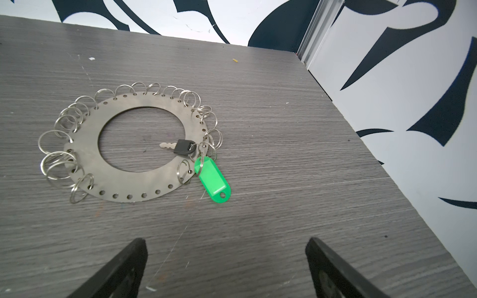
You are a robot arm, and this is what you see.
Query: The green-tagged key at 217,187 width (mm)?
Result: 20 mm
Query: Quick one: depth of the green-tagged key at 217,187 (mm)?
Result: 155 mm
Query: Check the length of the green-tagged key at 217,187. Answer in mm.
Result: 40 mm
